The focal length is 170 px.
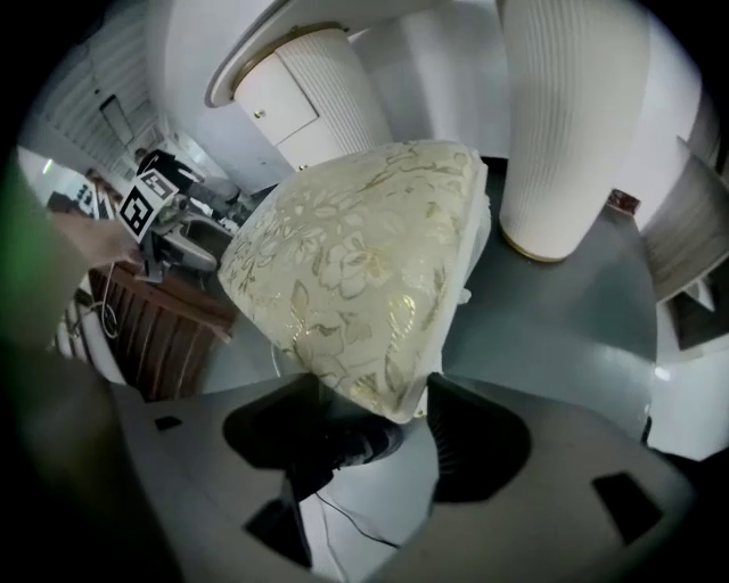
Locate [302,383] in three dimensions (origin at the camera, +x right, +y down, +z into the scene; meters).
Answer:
(-0.033, 0.047, 0.076)

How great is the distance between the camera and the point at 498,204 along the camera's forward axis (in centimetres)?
53.0

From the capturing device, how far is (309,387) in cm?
7.9

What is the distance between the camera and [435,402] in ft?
0.240

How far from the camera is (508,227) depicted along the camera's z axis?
16.86 inches

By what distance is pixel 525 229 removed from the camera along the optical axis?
364mm

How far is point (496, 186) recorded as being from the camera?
0.564m

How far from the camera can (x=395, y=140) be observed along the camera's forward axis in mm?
740

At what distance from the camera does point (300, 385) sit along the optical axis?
0.073 metres

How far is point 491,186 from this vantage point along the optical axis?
0.577 m

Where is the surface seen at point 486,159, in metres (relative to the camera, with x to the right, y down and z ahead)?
(0.540, -0.596, 0.587)

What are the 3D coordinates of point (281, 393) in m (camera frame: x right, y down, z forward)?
(-0.036, 0.043, 0.061)
